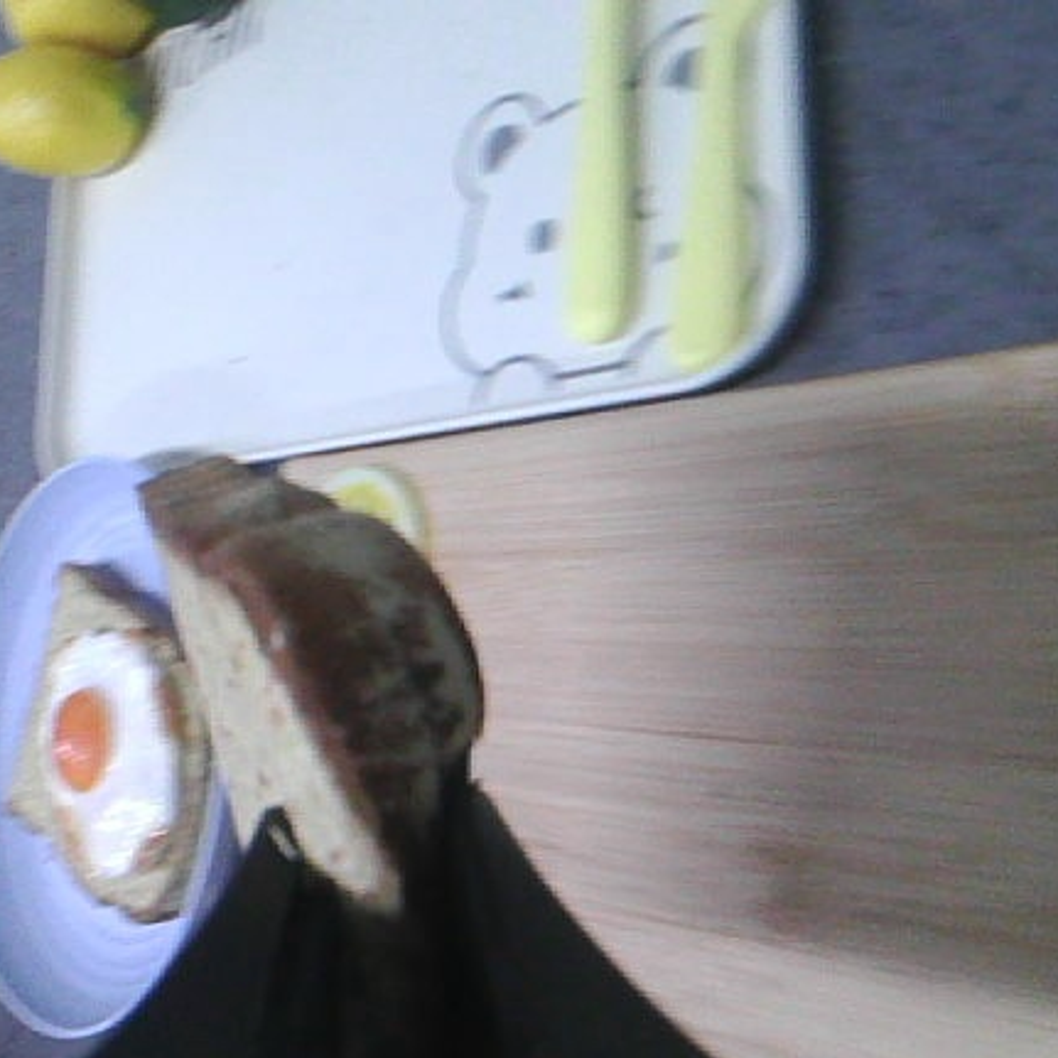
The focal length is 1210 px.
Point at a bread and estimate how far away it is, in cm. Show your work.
Location: (96, 602)
Endpoints: (87, 889), (152, 601)
Apparent span = sqrt((152 - 87)^2 + (889 - 601)^2) = 295 px
Physical span: about 10.8 cm
Depth = focal length * physical span / apparent span = 1210 * 10.8 / 295 = 44.3 cm
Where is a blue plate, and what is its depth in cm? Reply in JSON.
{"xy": [62, 958], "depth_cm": 48.3}
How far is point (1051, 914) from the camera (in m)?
0.23
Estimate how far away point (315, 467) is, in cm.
40.7
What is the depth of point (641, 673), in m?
0.31
